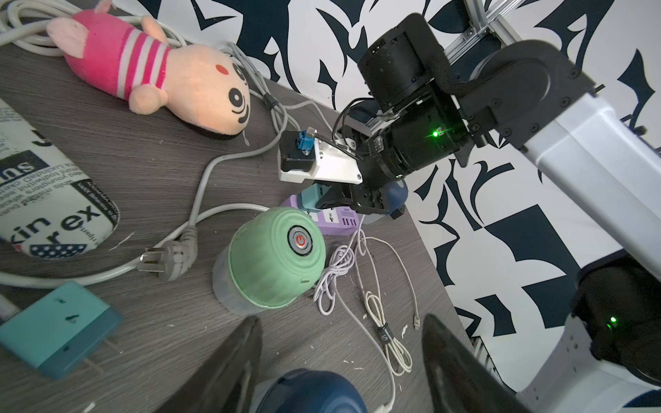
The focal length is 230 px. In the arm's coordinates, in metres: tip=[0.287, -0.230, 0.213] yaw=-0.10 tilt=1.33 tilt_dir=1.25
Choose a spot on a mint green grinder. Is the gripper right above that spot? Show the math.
Mint green grinder: at (275, 261)
Spot straight below the gripper: (181, 387)
Offset right in the picture: about 0.008 m
Offset up in the picture: about 0.068 m
Picture right, in the arm's axes = (cos(yaw), sin(yaw)) = (cos(-0.10), sin(-0.10)) = (0.995, -0.100)
Picture up, in the arm's axes = (-sin(yaw), cos(yaw)) = (0.100, 0.995)
Move = offset right * picture right + offset up * picture up = 0.008 * (0.995, -0.100) + 0.068 * (0.100, 0.995) = (0.015, 0.067) m
Target = tip + move = (0.287, -0.230) + (0.015, 0.067) = (0.302, -0.163) m
Length of the move = sqrt(0.015^2 + 0.067^2) = 0.069 m
Lined up (within 0.02 m)? 0.069 >= 0.02, so no
